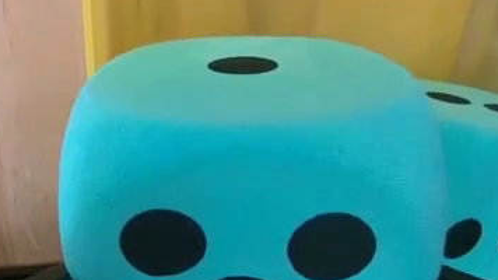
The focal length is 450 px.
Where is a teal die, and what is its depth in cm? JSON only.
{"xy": [252, 195], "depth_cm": 8.3}
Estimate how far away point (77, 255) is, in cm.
9.2
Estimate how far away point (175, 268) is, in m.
0.090
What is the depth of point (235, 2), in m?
0.182
